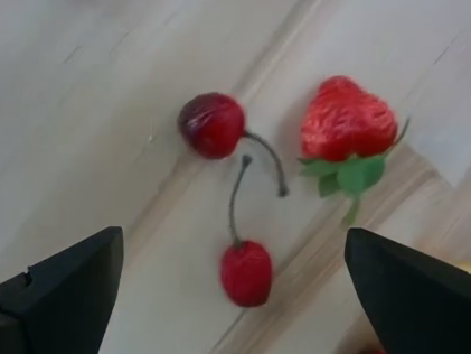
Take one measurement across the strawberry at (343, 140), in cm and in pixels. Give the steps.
True size ≈ 3.6 cm
Opposite edges: (317, 183), (373, 95)
Apparent size = √((373 − 317)² + (183 − 95)²) = 104 px
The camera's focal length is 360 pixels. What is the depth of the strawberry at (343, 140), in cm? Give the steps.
Depth = focal length × true size / apparent size = 360 × 3.6 / 104 = 12.5 cm
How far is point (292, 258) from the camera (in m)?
0.146
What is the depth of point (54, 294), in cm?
6.6
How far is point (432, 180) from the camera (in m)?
0.152
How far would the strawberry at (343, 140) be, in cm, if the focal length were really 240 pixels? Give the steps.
Depth = focal length × true size / apparent size = 240 × 3.6 / 104 = 8.3 cm
